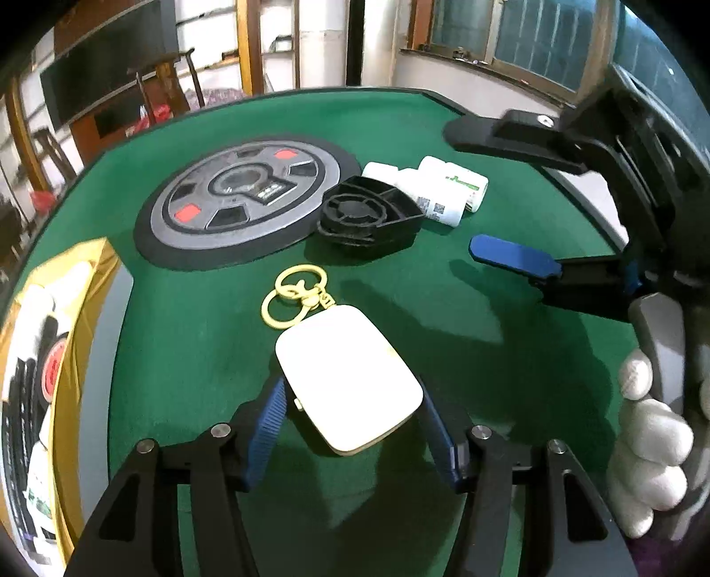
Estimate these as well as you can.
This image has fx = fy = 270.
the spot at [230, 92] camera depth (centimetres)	131.6
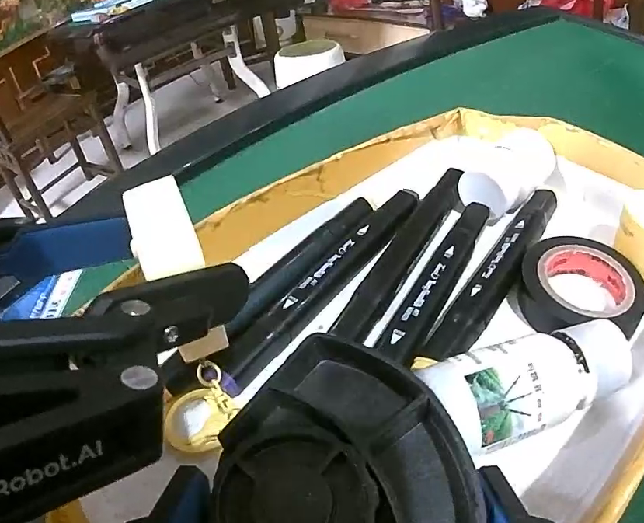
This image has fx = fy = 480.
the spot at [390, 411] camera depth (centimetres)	10.8
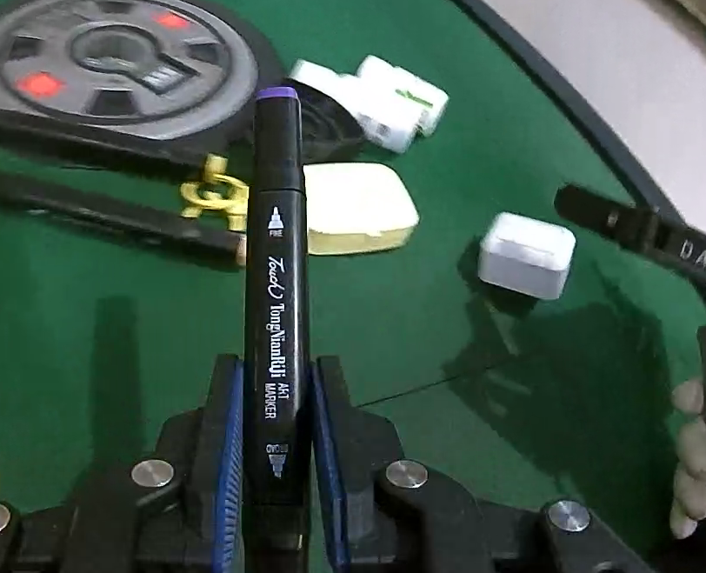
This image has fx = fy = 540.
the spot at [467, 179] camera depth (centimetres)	35.0
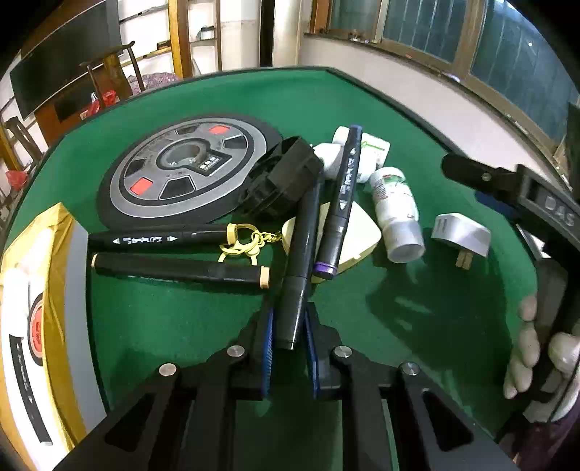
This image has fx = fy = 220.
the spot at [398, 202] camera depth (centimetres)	16.1
